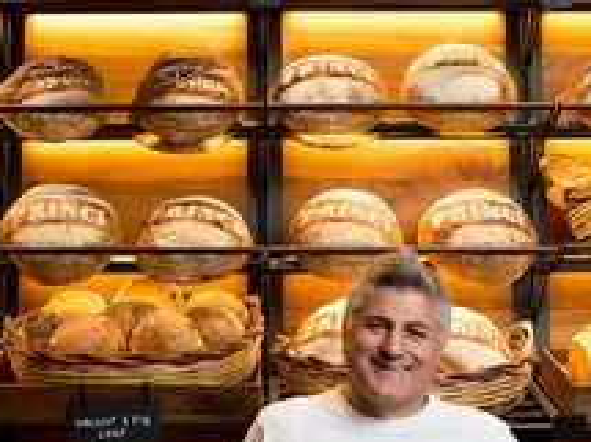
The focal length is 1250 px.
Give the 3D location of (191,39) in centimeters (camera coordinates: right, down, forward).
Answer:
(-26, -46, 315)

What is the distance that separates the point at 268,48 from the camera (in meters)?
3.04

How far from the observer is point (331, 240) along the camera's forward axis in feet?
8.75

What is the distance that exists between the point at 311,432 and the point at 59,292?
119cm

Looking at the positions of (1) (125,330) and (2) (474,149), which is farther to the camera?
(2) (474,149)

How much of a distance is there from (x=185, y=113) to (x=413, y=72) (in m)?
0.52

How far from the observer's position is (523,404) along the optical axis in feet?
9.03

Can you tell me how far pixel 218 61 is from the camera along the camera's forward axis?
2.83m

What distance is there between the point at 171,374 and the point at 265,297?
48cm

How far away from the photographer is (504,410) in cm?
259

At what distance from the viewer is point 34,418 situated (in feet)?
8.23

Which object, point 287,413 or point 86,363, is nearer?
point 287,413

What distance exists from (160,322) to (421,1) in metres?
0.93

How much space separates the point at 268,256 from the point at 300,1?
0.61 meters

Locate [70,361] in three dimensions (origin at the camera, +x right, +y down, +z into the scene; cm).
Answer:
(-45, 28, 249)

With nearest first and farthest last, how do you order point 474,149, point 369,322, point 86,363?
point 369,322 < point 86,363 < point 474,149

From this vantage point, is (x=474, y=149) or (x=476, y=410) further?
(x=474, y=149)

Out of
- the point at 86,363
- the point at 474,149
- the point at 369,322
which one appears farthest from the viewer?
the point at 474,149

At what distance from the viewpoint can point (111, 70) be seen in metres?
3.14

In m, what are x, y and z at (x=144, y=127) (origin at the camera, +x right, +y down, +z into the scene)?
(-0.34, -0.21, 2.77)

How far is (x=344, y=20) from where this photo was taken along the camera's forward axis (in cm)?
315

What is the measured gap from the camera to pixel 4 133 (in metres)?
2.90

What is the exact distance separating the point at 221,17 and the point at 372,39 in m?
0.38
